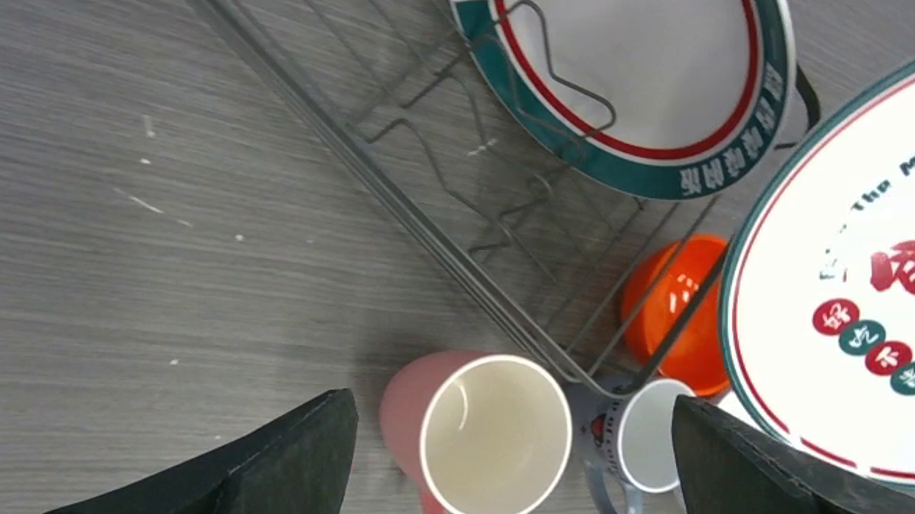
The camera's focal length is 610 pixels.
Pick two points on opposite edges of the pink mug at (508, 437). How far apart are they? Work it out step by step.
Physical span ≈ 8.5 cm
Edges: (414, 481), (569, 409)
Span in the image = √((569 - 414)² + (481 - 409)²) = 171 px
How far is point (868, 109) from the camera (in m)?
0.19
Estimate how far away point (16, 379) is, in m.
0.28
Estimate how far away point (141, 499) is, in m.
0.08
